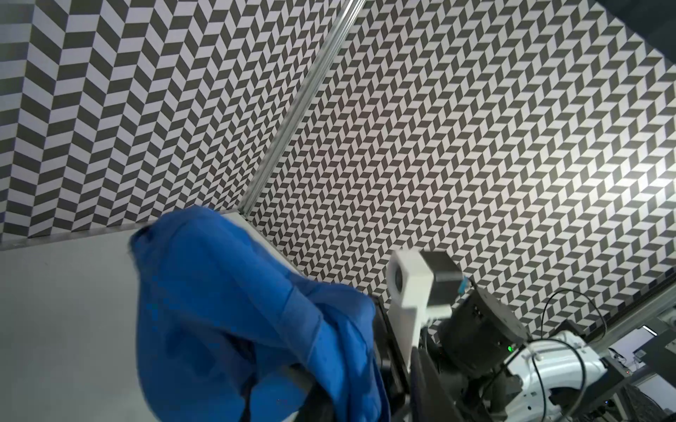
From the viewpoint of this photo, point (459, 155) is 62.3 cm away.
Looking through the camera, point (414, 109) is about 63.5 cm away.
From the lens, point (532, 280) is about 62.7 cm away.
